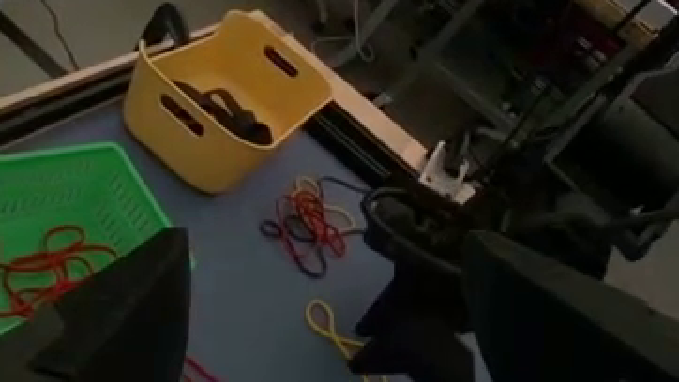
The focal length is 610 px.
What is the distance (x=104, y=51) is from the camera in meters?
2.00

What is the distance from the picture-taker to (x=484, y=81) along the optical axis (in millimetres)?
2992

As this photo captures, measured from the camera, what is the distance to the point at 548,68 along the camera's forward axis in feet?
10.57

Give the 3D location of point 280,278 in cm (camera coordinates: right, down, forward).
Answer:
(-5.1, 7.3, 51.7)

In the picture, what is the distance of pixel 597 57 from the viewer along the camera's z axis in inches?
118.98

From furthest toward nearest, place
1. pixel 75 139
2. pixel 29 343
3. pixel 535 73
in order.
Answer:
1. pixel 535 73
2. pixel 75 139
3. pixel 29 343

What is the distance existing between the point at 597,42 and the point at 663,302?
135.5cm

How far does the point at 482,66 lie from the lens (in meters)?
3.13

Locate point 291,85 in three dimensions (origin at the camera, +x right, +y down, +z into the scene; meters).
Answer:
(-0.053, -0.115, 0.650)

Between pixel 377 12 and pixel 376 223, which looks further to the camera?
pixel 377 12

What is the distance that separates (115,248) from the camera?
41.7 centimetres

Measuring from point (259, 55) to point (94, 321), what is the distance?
1.987 ft

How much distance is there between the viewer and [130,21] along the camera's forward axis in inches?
87.61

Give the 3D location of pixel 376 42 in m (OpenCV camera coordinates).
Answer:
(0.197, -0.834, 3.387)

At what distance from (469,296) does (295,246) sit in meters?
0.45

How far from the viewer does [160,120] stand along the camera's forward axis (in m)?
0.49

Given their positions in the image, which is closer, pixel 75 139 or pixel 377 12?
pixel 75 139

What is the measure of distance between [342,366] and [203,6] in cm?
244.2

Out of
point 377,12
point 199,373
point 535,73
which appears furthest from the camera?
point 535,73

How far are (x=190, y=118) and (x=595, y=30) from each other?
9.721 ft

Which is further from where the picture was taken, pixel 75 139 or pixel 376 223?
pixel 75 139

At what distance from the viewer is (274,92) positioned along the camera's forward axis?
65.5 centimetres

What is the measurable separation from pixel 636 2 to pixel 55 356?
2.66m
